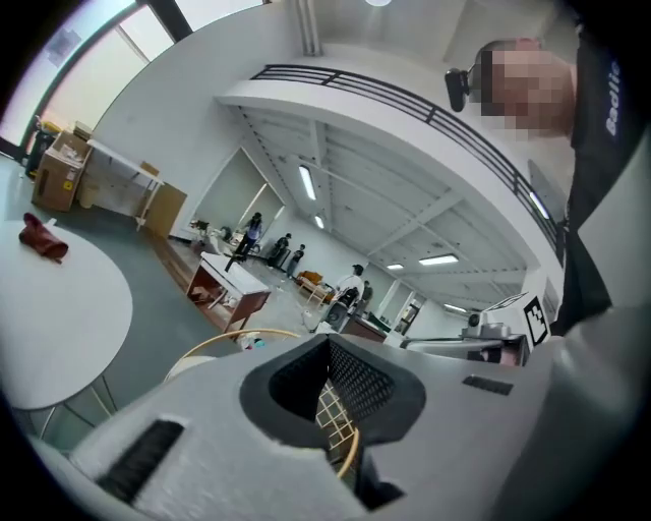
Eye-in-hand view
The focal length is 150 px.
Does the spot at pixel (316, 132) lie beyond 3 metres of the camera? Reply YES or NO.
NO
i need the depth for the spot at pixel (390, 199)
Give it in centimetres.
251.9 centimetres
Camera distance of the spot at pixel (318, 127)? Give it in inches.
65.0 inches
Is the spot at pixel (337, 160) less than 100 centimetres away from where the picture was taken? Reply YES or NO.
NO
